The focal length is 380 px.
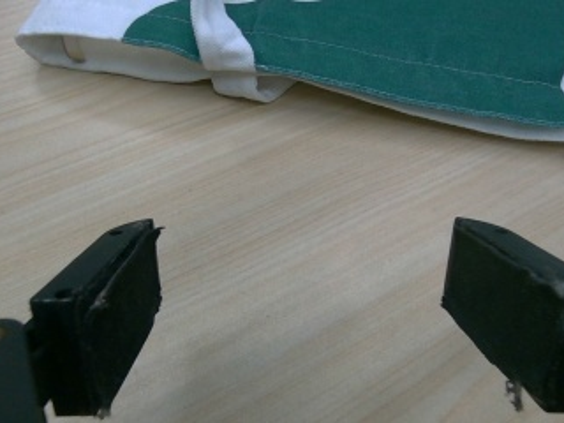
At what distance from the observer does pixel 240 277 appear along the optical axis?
0.14 meters

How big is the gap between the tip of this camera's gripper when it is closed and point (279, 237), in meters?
0.03

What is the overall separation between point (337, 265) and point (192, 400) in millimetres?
66

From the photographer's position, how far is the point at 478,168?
0.17 metres

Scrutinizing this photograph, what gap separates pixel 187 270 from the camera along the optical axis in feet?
0.45

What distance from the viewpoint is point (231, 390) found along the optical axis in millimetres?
116

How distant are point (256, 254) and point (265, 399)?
1.93 inches

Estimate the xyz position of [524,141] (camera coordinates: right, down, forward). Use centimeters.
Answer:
(11.4, -3.3, 18.2)

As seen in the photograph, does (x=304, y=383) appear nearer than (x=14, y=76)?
Yes

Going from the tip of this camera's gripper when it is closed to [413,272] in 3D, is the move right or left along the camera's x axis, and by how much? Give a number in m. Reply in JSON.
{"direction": "right", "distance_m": 0.041}

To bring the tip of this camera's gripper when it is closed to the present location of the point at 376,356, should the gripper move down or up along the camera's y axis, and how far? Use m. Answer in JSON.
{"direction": "down", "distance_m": 0.040}

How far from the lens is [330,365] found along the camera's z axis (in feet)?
0.40

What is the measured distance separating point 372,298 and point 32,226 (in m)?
0.13

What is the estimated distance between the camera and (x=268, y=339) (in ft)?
0.41

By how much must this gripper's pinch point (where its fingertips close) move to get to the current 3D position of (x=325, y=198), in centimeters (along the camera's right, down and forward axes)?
(1.1, -1.3, 4.4)

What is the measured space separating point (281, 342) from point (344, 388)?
0.078 ft

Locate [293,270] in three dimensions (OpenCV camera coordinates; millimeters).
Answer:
(4, 21, 139)

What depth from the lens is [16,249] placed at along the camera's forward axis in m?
0.14

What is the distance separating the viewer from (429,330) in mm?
130

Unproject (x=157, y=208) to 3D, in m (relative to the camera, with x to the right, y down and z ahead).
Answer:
(-0.049, -0.001, 0.151)

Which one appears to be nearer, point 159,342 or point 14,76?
point 159,342

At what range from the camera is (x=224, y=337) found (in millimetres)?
125

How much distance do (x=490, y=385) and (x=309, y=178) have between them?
9.7 cm

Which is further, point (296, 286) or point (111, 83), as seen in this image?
point (111, 83)

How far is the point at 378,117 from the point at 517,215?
0.07 m
